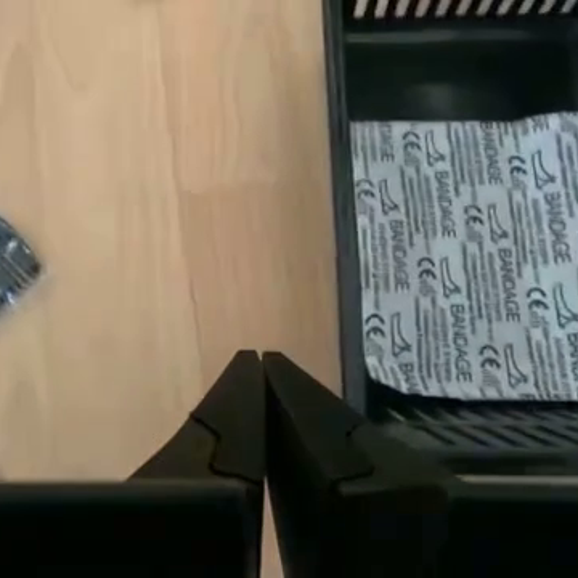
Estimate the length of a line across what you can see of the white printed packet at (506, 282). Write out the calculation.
True size ≈ 8.8 cm
Edge pixels: (499, 122), (512, 398)
Apparent size = √((512 - 499)² + (398 - 122)²) = 276 px
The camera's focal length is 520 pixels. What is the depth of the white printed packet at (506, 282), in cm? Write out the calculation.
Depth = focal length · true size / apparent size = 520 · 8.8 / 276 = 16.6 cm
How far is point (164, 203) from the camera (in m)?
0.172
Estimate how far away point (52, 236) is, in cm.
17.2
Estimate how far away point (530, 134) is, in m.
0.167
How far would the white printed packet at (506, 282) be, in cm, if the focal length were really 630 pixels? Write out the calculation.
Depth = focal length · true size / apparent size = 630 · 8.8 / 276 = 20.1 cm
